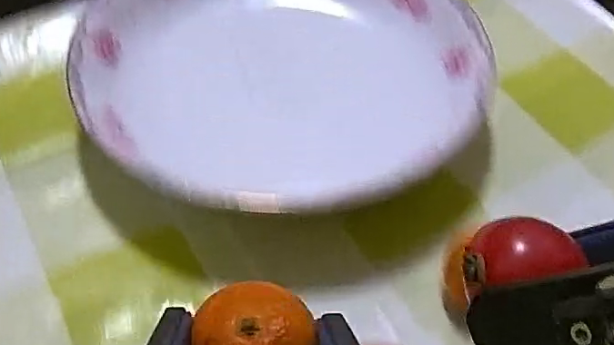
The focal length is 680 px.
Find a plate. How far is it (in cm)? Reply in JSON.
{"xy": [256, 70], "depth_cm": 31.2}
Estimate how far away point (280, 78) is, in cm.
30.9
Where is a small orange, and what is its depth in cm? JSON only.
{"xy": [256, 340], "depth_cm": 14.6}
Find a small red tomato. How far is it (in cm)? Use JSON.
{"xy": [518, 246], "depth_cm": 15.9}
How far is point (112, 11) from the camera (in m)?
0.310
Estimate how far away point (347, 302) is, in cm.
23.9
